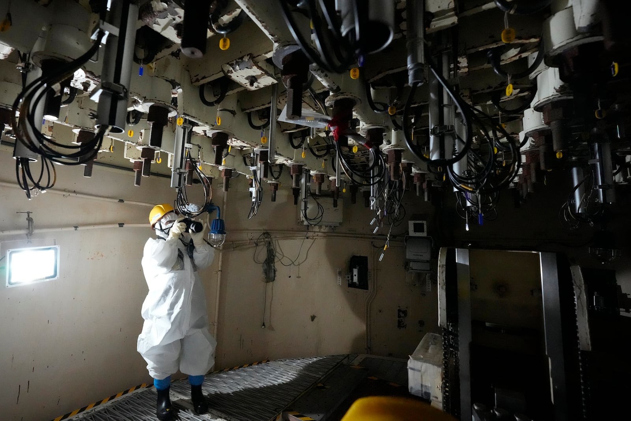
(1) Could you tell me whether the vertical metal rod at (x=448, y=111) would fit into a gap 0.026m wide? Answer yes or no.
Solution: No
(2) Could you estimate how far the white plastic box at (x=426, y=370) is from the camera?
Solution: 2.42m
